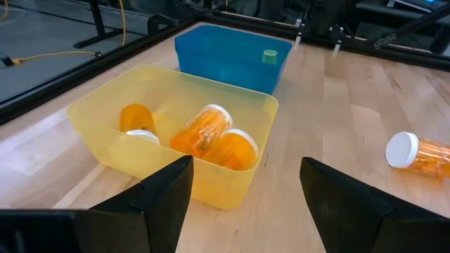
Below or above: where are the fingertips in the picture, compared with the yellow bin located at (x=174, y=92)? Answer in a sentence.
The fingertips appear below the yellow bin located at (x=174, y=92) in the picture.
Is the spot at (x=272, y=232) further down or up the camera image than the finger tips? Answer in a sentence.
In the camera image, the spot at (x=272, y=232) appears further down.
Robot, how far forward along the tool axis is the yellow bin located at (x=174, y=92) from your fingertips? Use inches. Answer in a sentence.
The remaining forward travel before the fingers are even with the yellow bin located at (x=174, y=92) is 8.4 in.
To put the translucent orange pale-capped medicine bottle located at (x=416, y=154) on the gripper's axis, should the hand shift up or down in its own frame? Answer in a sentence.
In the end effector's frame, the vertical direction toward the translucent orange pale-capped medicine bottle located at (x=416, y=154) is down.
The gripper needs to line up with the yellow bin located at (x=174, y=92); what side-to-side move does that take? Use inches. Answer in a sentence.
The left/right gap between the gripper fingers and the yellow bin located at (x=174, y=92) measures 3.3 in left.
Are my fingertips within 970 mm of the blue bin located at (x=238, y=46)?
Yes.
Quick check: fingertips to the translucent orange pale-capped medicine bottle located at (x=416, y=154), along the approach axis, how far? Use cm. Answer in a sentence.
Counting only the direction the gripper points, the translucent orange pale-capped medicine bottle located at (x=416, y=154) is ahead of the jaw tips by 14.8 cm.
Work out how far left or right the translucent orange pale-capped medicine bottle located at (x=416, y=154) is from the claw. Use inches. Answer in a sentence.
I need to move sideways to line up with the translucent orange pale-capped medicine bottle located at (x=416, y=154), and the move is 8.5 in right.
